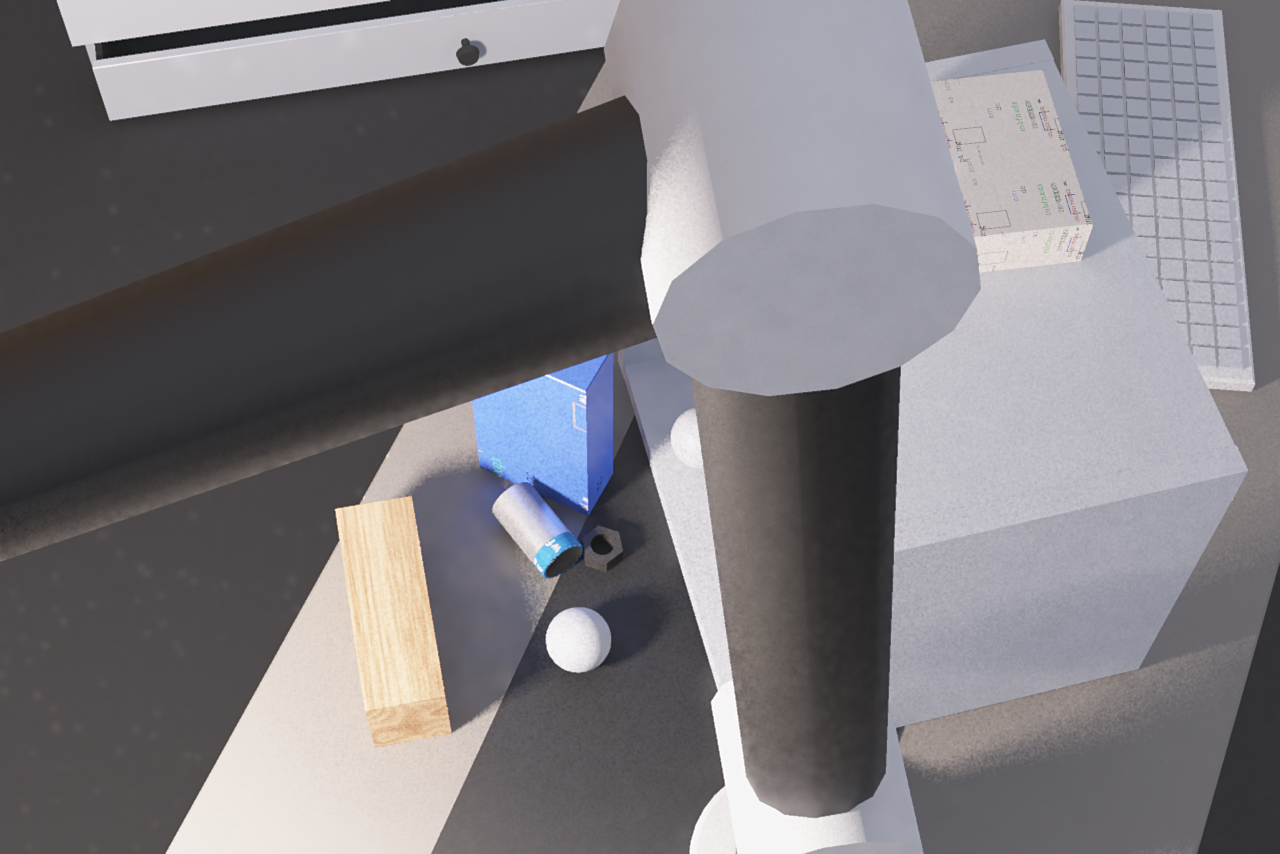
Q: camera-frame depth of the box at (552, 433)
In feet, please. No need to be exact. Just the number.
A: 4
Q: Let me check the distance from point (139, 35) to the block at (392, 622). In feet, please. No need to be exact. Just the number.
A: 4
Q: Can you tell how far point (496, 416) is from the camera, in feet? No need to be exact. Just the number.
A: 4
